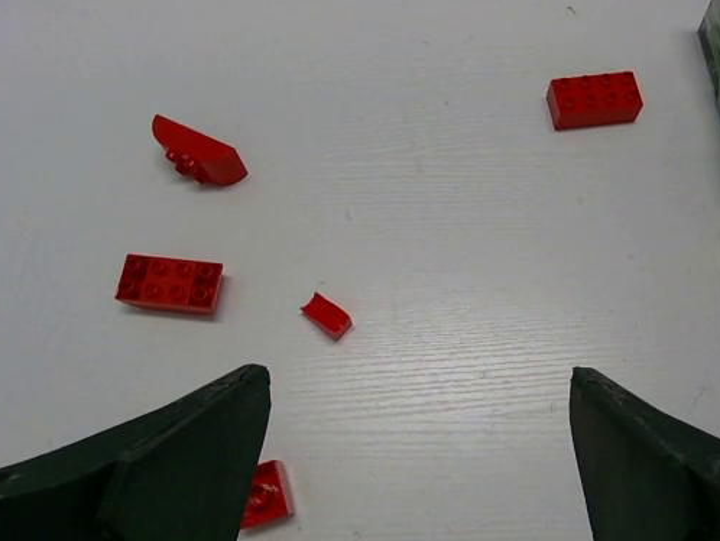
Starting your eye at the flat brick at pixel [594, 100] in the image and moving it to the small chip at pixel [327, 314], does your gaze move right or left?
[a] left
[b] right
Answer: a
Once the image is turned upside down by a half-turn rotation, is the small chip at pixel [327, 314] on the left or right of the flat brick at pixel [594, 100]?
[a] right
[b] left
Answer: a
